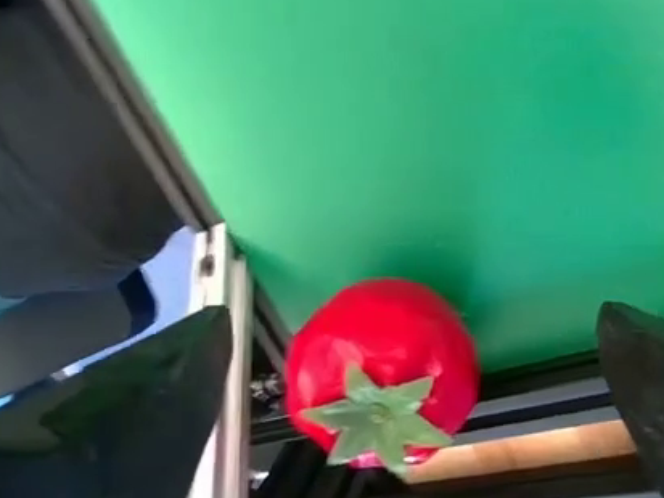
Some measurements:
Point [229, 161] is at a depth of 0.23 meters.
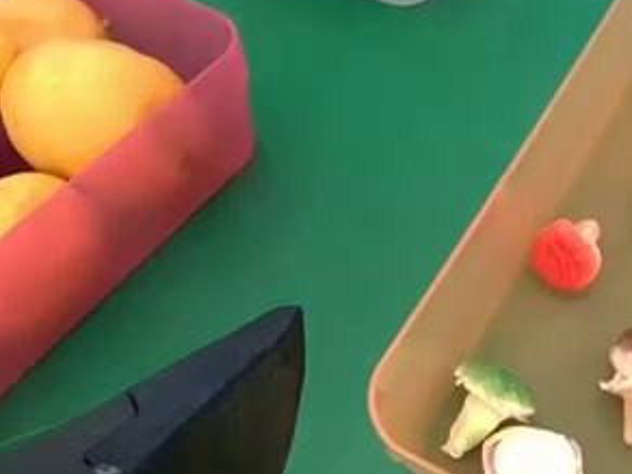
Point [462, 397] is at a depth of 0.26 meters.
